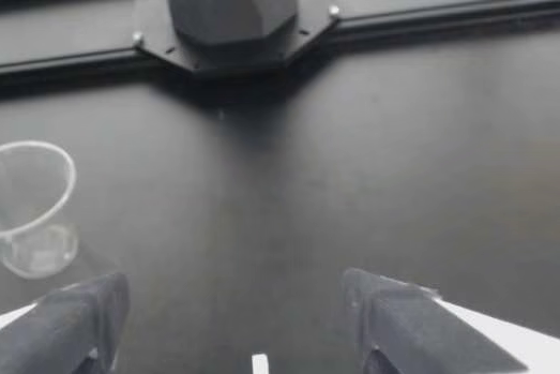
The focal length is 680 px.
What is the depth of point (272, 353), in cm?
44.2
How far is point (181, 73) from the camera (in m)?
0.628
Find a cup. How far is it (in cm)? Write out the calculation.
Pixel: (14, 210)
Edge pixels: (8, 143), (12, 270)
Apparent size = √((12 - 8)² + (270 - 143)²) = 127 px
True size ≈ 9.2 cm
Distance = focal length × true size / apparent size = 680 × 9.2 / 127 = 49.3 cm
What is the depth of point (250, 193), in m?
0.538
